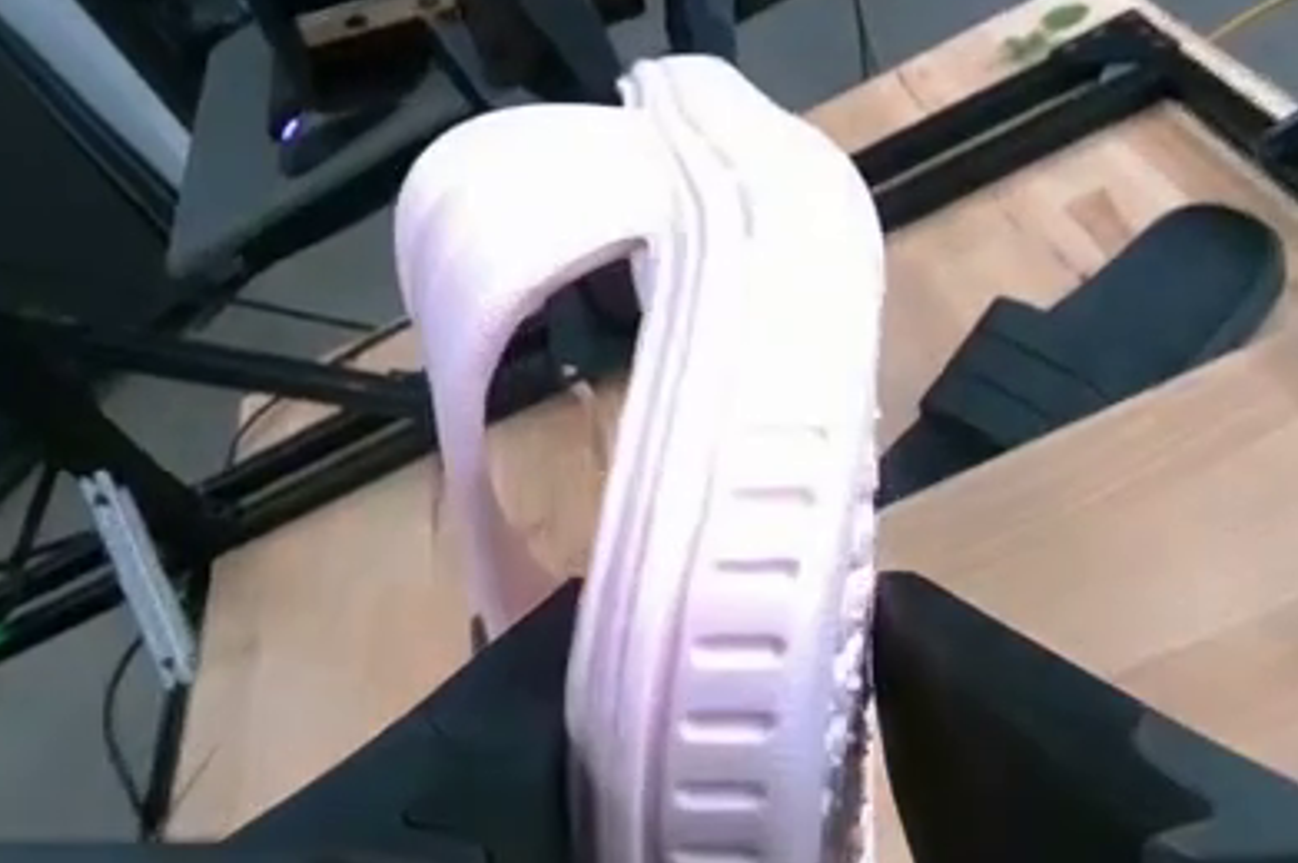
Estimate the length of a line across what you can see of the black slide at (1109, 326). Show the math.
True size ≈ 20.5 cm
Edges: (907, 428), (1278, 242)
Apparent size = sqrt((1278 - 907)^2 + (428 - 242)^2) = 415 px
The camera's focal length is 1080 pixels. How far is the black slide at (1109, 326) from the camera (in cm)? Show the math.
Distance from the camera = focal length * true size / apparent size = 1080 * 20.5 / 415 = 53.3 cm
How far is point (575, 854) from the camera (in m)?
0.080
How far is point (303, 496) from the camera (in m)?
0.789
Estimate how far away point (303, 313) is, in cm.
99.2
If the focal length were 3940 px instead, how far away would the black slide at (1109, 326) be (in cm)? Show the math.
Distance from the camera = focal length * true size / apparent size = 3940 * 20.5 / 415 = 194.6 cm
